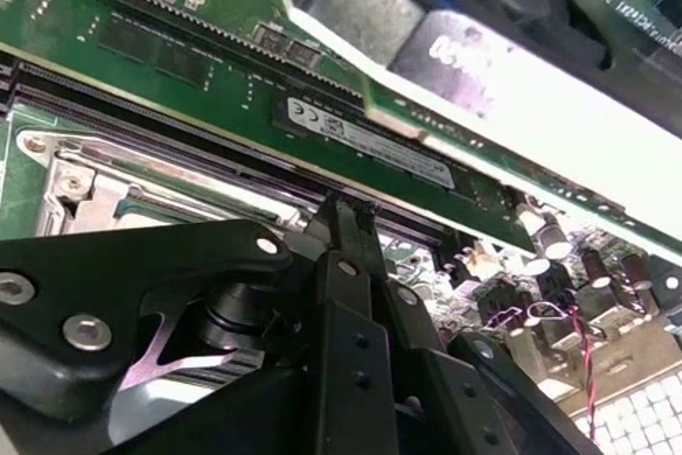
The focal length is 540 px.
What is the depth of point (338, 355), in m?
0.085
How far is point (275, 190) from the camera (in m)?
0.159
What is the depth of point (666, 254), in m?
0.080
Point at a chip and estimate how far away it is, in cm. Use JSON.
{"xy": [123, 37], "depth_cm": 11.0}
